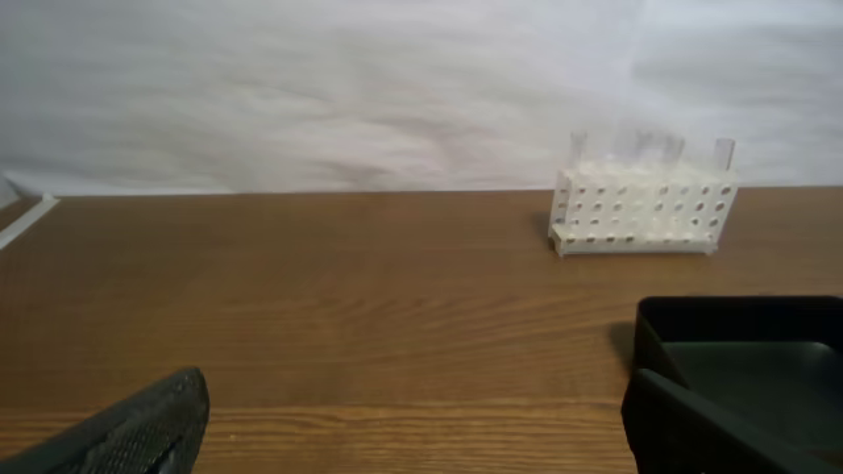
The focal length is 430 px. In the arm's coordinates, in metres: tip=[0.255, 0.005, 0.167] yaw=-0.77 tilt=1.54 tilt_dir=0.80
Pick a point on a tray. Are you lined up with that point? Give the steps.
Tray: at (755, 356)
Going straight down, the gripper lands: below the image
Gap right in the image ≈ 0.265 m
Gap up in the image ≈ 0.190 m
Image right, in the arm's axes = (cos(yaw), sin(yaw)) = (cos(-0.77), sin(-0.77)) = (0.718, -0.696)
Image up, in the arm's axes = (-sin(yaw), cos(yaw)) = (0.696, 0.718)
Move = gap right × image right + gap up × image up = 0.265 × (0.718, -0.696) + 0.190 × (0.696, 0.718) = (0.323, -0.048) m
New position = tip + move = (0.255, 0.005) + (0.323, -0.048) = (0.578, -0.043) m
Distance to move = √(0.323² + (-0.048)²) = 0.327 m
Lined up (within 0.02 m)? 0.327 ≥ 0.02, so no
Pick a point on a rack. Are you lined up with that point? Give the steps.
Rack: at (642, 210)
Going straight down, the gripper lands: below the image
Gap right in the image ≈ 0.235 m
Gap up in the image ≈ 0.354 m
Image right, in the arm's axes = (cos(yaw), sin(yaw)) = (cos(-0.77), sin(-0.77)) = (0.718, -0.696)
Image up, in the arm's axes = (-sin(yaw), cos(yaw)) = (0.696, 0.718)
Move = gap right × image right + gap up × image up = 0.235 × (0.718, -0.696) + 0.354 × (0.696, 0.718) = (0.415, 0.091) m
New position = tip + move = (0.255, 0.005) + (0.415, 0.091) = (0.670, 0.096) m
Distance to move = √(0.415² + 0.091²) = 0.425 m
Lined up (within 0.02 m)? 0.425 ≥ 0.02, so no
